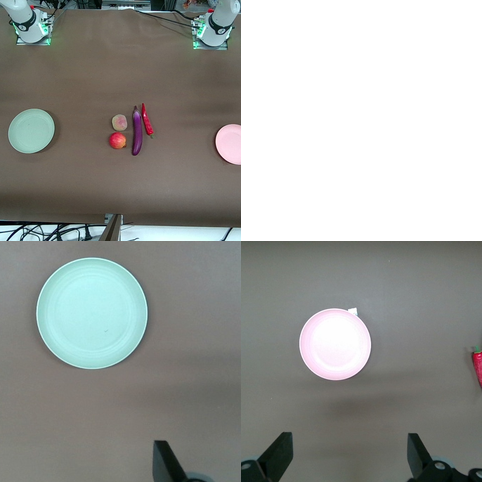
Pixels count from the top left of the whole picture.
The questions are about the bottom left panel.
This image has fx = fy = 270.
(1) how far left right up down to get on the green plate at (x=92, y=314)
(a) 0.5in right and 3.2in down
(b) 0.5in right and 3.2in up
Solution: b
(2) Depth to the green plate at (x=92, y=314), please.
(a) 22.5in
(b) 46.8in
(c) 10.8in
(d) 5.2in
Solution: a
